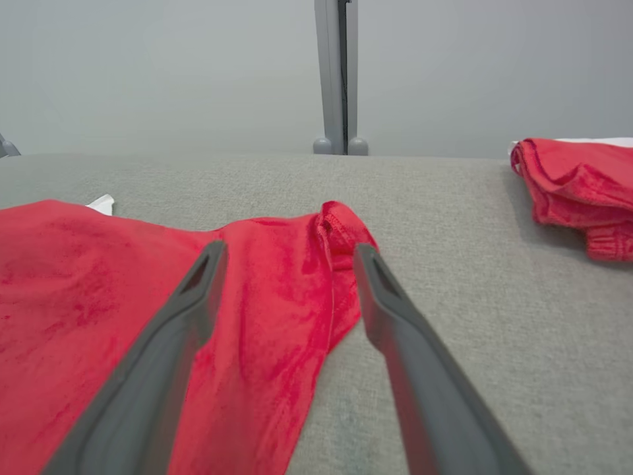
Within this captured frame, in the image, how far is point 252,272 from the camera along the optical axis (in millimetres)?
213

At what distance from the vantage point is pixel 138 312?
7.71 inches

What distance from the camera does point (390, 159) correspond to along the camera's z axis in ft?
1.190

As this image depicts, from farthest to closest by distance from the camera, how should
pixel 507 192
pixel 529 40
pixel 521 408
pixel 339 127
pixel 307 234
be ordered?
pixel 339 127 > pixel 529 40 > pixel 507 192 > pixel 307 234 > pixel 521 408

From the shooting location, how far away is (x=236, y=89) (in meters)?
0.622

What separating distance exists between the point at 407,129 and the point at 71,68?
74.8 centimetres

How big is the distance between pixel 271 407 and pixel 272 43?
578 millimetres

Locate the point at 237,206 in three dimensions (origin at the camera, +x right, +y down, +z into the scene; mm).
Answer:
(-73, -29, 293)

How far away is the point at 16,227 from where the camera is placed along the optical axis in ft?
0.638

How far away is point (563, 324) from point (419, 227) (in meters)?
0.107

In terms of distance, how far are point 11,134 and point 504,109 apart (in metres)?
1.267

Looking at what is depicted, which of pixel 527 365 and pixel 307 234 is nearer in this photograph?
pixel 527 365

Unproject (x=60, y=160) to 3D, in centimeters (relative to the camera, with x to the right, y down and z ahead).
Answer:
(-37.4, -11.3, 44.1)

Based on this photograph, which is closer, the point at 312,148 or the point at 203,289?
the point at 203,289

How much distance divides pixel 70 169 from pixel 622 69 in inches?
31.14

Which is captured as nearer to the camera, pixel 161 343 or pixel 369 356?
pixel 161 343

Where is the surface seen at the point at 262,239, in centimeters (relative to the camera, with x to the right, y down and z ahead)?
(-3.8, 0.1, 22.8)

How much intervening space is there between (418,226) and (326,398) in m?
0.148

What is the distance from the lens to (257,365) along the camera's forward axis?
176 millimetres

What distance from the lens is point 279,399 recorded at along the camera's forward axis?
0.540 feet

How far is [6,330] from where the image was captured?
0.183 meters

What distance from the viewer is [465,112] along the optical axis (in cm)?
56.2

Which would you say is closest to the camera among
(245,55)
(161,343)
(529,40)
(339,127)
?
(161,343)
